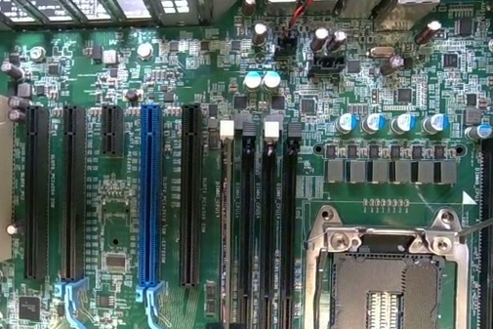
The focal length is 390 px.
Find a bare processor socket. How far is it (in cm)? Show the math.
Pixel: (387, 294)
Opposite edges: (303, 300), (467, 309)
Size in the image = sqrt((467 - 303)^2 + (309 - 300)^2) = 164 px
True size: about 7.8 cm
Depth = focal length * true size / size in the image = 390 * 7.8 / 164 = 18.5 cm
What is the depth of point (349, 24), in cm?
18.9
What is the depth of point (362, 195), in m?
0.189
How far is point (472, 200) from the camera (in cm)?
18.3
